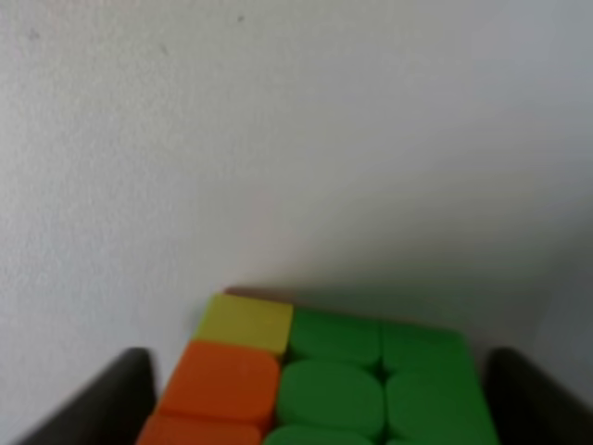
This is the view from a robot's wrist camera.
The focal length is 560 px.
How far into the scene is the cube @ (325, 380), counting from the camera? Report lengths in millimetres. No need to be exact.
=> About 106mm.
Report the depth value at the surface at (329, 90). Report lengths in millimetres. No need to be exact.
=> About 113mm.
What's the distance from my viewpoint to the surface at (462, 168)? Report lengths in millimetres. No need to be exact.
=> About 118mm.
